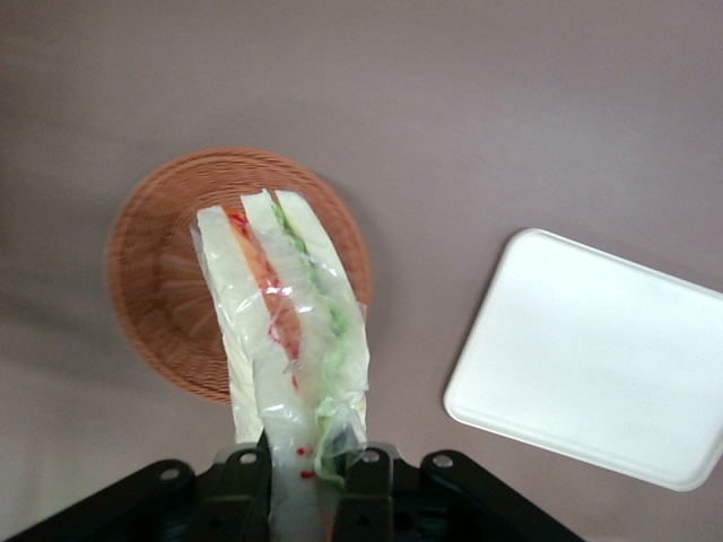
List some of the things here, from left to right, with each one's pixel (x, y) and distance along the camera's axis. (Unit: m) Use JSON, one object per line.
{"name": "brown wicker basket", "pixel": [160, 297], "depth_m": 0.529}
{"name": "white plastic tray", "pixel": [573, 349], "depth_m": 0.555}

